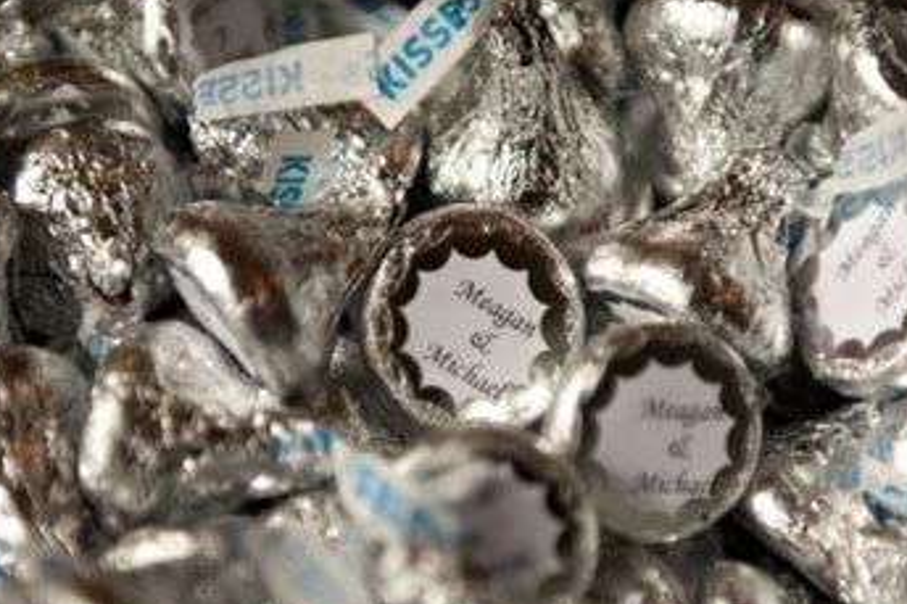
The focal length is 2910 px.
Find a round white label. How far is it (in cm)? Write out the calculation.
Location: (473, 328)
Opposite edges: (460, 407), (486, 251)
Apparent span = √((486 − 460)² + (407 − 251)²) = 158 px
True span ≈ 1.5 cm
Distance = focal length × true span / apparent span = 2910 × 1.5 / 158 = 27.6 cm
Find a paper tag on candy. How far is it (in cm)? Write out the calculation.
Location: (288, 80)
Opposite edges: (191, 101), (373, 61)
Apparent span = √((373 − 191)² + (101 − 61)²) = 186 px
True span ≈ 1.9 cm
Distance = focal length × true span / apparent span = 2910 × 1.9 / 186 = 29.7 cm
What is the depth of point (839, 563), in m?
0.269
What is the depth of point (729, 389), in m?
0.270
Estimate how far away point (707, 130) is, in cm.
29.8
